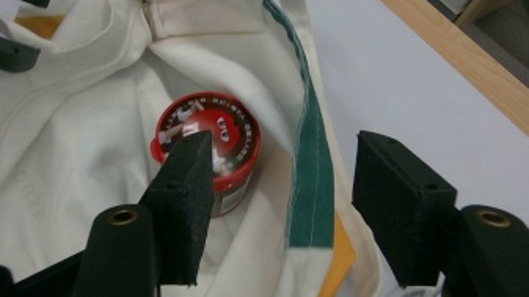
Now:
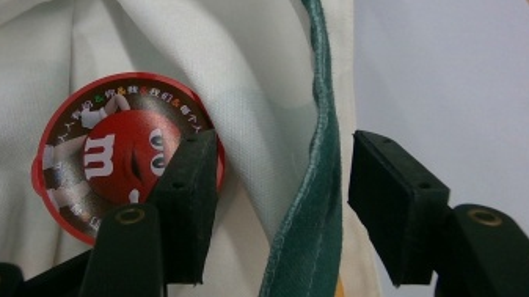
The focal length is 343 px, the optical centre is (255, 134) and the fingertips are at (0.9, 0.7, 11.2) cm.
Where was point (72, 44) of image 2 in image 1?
[137, 96]
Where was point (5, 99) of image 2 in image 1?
[111, 124]
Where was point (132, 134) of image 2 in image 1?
[207, 121]
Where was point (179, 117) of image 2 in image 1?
[231, 111]
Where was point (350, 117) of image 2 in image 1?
[329, 125]
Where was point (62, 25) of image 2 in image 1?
[129, 85]
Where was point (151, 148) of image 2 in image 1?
[218, 127]
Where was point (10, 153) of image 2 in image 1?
[119, 155]
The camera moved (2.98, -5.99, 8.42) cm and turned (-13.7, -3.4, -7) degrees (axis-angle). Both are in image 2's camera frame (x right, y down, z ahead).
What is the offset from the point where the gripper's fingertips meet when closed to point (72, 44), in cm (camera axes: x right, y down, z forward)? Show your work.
In image 1: (137, 96)
Lens distortion: small
Corrected for the turn = (137, 96) rotated by (13.7, 3.4, 7) degrees = (164, -3)
Shift in x = 164 - 72 = 92 px
Pixels from centre = 164 - 255 = -91 px
Depth = (focal length * move right - pixels from centre * move ahead) / shift = (343 * 2.98 - (-91) * 8.42) / 92 = (1022.14 - (-766.22)) / 92 = 1788.36 / 92 = 19.4 cm
Right of the camera = (x - centre x) * depth / focal length = (72 - 255) * 19.4 / 343 = -10.4 cm
Down from the camera = (y - centre y) * depth / focal length = (44 - 134) * 19.4 / 343 = -5.1 cm
From the fingertips = (right, down, depth) - fingertips = (-10.4, -5.1, 19.4) - (0.9, 0.7, 11.2) = (-11.3, -5.8, 8.2) cm
Between the fingers? no
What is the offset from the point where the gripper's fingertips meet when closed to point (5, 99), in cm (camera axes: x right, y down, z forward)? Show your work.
In image 1: (111, 124)
Lens distortion: small
Corrected for the turn = (111, 124) rotated by (13.7, 3.4, 7) degrees = (136, 24)
Shift in x = 136 - 5 = 131 px
Pixels from centre = 136 - 255 = -119 px
Depth = (focal length * move right - pixels from centre * move ahead) / shift = (343 * 2.98 - (-119) * 8.42) / 131 = (1022.14 - (-1001.98)) / 131 = 2024.12 / 131 = 15.5 cm
Right of the camera ≈ -11.5 cm
Down from the camera ≈ -1.6 cm
From the fingertips = (right, down, depth) - fingertips = (-11.5, -1.6, 15.5) - (0.9, 0.7, 11.2) = (-12.4, -2.3, 4.3) cm
Between the fingers? no
